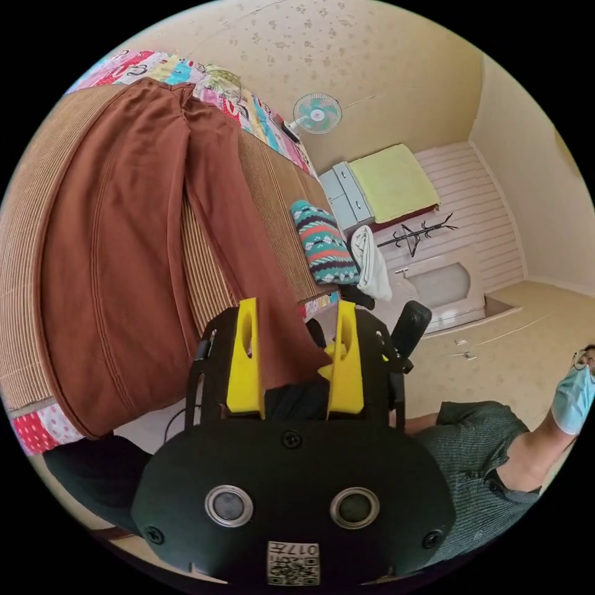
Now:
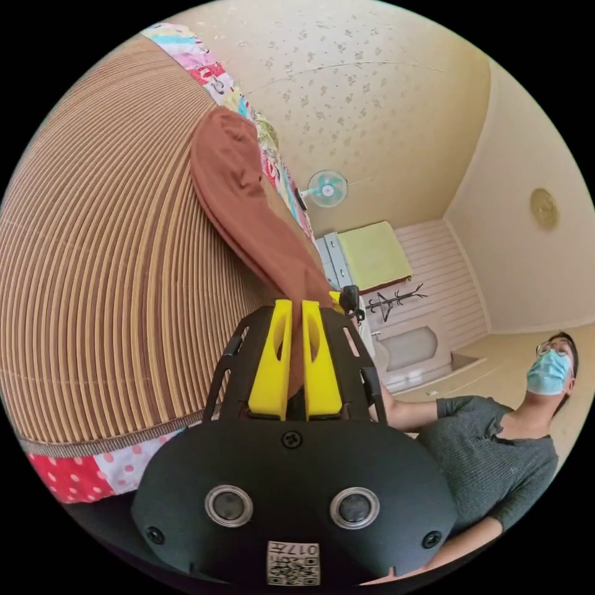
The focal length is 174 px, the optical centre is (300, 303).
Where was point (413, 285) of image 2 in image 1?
[441, 215]
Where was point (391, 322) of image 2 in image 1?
[419, 257]
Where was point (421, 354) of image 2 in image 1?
[453, 294]
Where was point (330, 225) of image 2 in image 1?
[338, 154]
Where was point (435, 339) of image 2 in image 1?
[468, 278]
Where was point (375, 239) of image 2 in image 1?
[392, 164]
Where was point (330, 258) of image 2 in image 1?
[343, 190]
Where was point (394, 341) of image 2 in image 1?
[423, 279]
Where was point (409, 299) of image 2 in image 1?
[438, 231]
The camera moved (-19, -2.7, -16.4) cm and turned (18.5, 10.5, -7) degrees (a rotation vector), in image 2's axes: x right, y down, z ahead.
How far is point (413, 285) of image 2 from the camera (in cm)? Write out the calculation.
Same point in image 1: (441, 215)
Lens distortion: too large to triangulate
Estimated depth ≈ 287.7 cm
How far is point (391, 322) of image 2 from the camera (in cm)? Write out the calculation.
Same point in image 1: (419, 257)
Lens distortion: too large to triangulate
Estimated depth ≈ 292.3 cm
